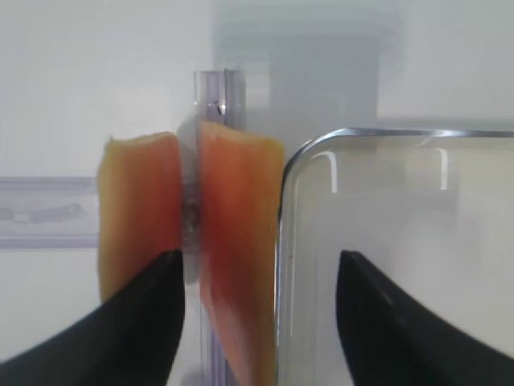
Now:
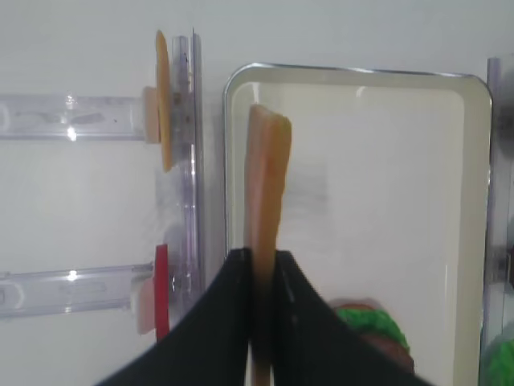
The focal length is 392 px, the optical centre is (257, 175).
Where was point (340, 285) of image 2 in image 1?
out of view
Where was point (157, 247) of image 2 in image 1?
out of view
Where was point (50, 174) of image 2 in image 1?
[10, 294]
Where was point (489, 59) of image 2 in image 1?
out of view
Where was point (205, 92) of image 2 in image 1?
hidden
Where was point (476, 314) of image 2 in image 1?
out of view
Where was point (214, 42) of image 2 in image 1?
[271, 79]
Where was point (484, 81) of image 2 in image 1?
out of view
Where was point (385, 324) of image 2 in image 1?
out of view
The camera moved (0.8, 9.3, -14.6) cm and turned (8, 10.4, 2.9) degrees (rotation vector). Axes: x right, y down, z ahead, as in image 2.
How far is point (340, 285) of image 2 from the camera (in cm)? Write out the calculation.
Match in image 1: out of view, so can't triangulate
Depth: about 37.2 cm
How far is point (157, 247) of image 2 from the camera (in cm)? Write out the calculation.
Match in image 1: out of view, so can't triangulate
Depth: about 28.1 cm
